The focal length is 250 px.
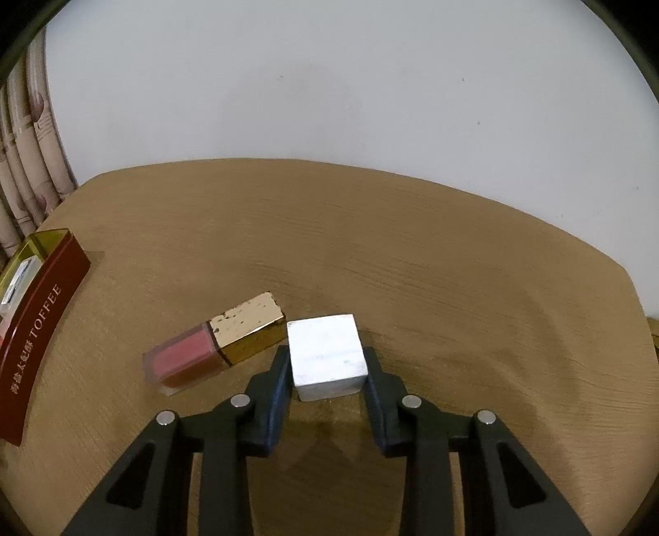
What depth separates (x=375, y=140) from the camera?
251 millimetres

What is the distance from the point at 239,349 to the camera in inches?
4.76

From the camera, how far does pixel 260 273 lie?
0.576 feet

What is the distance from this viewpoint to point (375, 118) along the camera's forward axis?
23.2cm

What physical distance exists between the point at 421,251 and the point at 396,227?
0.03 meters

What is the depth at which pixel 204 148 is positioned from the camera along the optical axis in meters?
0.32

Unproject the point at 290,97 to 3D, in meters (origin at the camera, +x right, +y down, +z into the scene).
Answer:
(-0.046, -0.215, 0.239)

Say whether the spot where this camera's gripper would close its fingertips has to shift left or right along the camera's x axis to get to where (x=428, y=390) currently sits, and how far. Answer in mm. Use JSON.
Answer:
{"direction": "right", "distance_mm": 52}

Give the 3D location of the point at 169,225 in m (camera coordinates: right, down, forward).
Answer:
(-0.164, -0.057, 0.219)

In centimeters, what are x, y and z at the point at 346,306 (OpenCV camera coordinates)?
(1.1, 1.6, 15.8)

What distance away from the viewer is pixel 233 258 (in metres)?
0.19

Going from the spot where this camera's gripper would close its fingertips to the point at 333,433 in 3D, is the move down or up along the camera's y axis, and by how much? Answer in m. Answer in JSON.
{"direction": "down", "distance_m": 0.036}

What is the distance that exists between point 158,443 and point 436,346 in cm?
14.2

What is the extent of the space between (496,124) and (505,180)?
2.68 inches

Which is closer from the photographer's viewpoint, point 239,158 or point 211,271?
point 211,271

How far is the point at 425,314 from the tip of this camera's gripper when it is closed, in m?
0.07

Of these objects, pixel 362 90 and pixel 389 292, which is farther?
pixel 362 90

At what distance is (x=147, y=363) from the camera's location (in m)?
0.10

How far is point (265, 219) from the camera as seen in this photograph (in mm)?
216

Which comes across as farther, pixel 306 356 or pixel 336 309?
pixel 336 309

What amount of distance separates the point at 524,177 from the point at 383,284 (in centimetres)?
22.7

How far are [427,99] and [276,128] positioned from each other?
185mm

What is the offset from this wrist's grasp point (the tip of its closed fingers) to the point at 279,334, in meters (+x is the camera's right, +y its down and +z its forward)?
(-0.027, -0.008, 0.002)

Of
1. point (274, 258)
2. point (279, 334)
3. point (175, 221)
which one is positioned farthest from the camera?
point (175, 221)

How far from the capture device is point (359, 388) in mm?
106

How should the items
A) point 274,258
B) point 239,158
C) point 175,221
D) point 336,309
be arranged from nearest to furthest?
1. point 336,309
2. point 274,258
3. point 175,221
4. point 239,158

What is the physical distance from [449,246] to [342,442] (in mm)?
169
